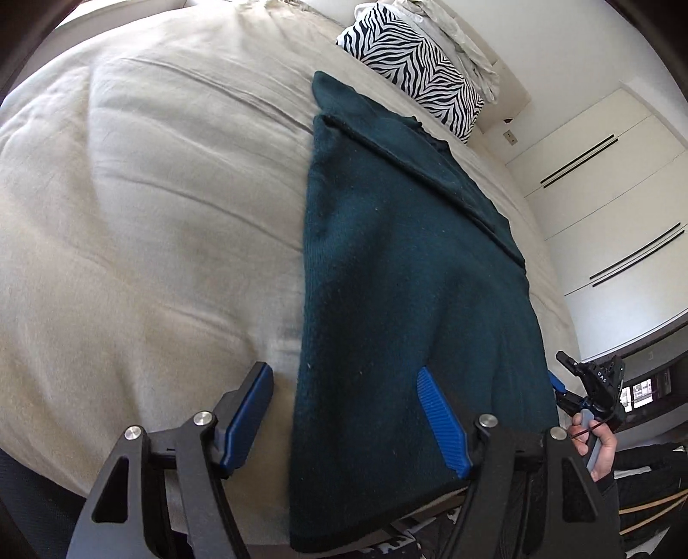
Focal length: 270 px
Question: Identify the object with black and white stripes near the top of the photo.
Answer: It is a pillow with a zebra print.

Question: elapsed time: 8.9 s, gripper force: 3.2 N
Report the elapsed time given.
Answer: 8.9 s

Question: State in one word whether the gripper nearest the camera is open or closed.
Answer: Open

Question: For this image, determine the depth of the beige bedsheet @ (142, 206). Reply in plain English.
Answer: About 0.108 metres from the camera.

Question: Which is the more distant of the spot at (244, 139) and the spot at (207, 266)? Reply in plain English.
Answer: The spot at (244, 139) is the more distant one.

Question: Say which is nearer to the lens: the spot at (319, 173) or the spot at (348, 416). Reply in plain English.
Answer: The spot at (348, 416), by the look of it.

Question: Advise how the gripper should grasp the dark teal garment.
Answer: Pinch the fabric gently by an edge.

